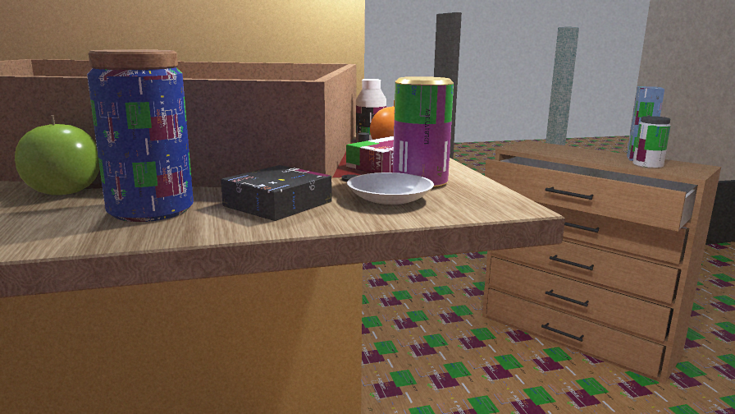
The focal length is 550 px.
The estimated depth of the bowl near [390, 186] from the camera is 620 mm.
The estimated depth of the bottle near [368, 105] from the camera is 873 mm.
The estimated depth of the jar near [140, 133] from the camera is 483 mm.
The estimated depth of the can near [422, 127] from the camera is 606 mm.
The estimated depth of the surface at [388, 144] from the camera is 729 mm.
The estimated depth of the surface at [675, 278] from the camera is 1660 mm.
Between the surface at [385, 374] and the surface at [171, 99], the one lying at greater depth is the surface at [385, 374].
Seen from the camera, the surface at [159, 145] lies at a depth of 494 mm.
